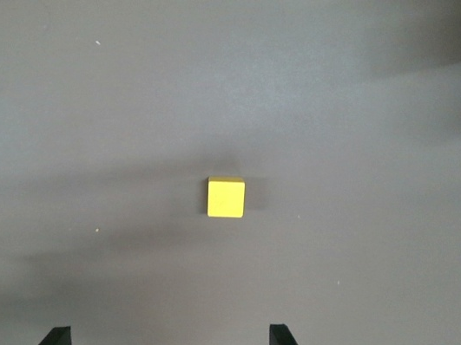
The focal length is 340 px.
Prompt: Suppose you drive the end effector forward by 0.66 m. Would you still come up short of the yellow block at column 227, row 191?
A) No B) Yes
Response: A

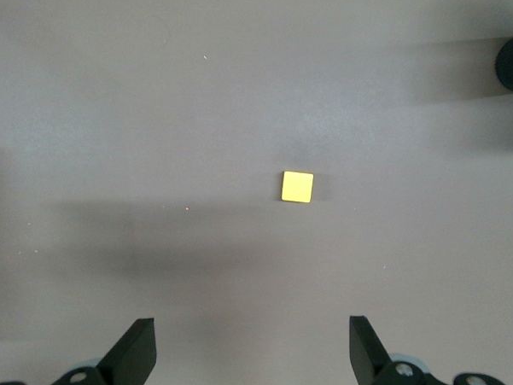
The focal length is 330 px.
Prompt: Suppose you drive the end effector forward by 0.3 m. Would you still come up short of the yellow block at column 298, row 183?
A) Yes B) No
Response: A

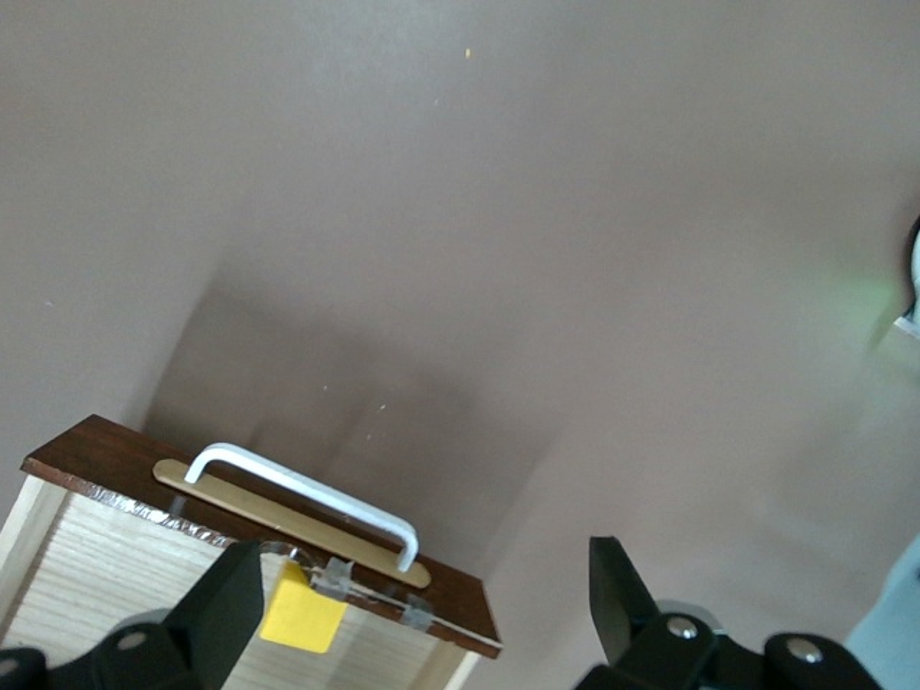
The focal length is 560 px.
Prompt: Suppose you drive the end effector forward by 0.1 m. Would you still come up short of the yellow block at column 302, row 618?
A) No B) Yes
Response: B

